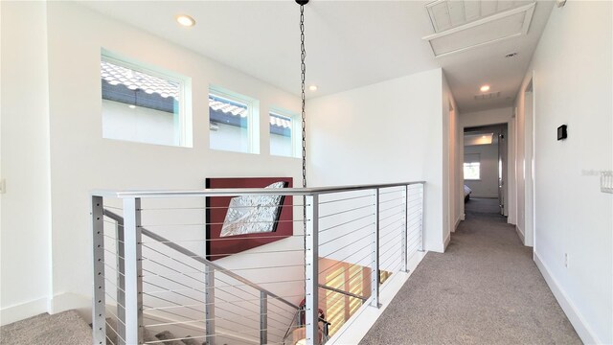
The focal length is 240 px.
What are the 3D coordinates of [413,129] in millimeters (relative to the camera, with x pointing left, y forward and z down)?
(-1512, 3346, -604)

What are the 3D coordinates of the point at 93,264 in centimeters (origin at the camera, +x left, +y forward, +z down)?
(107, 119, 46)

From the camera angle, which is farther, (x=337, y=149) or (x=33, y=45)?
(x=337, y=149)

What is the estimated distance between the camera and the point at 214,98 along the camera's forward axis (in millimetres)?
3178

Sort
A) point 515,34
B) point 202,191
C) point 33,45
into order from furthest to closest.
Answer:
point 515,34 > point 33,45 > point 202,191

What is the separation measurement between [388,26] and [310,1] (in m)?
0.81

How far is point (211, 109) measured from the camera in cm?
310

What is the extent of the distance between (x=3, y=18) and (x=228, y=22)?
5.08 ft

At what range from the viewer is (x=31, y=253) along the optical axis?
5.76 feet

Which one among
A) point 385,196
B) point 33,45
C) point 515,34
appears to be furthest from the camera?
point 385,196

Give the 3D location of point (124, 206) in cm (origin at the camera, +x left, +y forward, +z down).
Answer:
(80, 104, 15)

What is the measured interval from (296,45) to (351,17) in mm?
693

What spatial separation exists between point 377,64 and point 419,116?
92 cm

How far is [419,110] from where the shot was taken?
10.8 feet

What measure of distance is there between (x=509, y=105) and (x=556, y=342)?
4834 millimetres

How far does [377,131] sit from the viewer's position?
370 centimetres

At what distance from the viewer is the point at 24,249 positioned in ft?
5.69

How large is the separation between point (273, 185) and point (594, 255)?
3230 millimetres

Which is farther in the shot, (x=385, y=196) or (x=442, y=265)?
(x=385, y=196)

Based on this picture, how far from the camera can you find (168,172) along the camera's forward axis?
8.34ft

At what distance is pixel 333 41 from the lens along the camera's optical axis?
252 centimetres

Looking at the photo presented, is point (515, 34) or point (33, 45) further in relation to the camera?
point (515, 34)

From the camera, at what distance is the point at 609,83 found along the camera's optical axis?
1.16 m
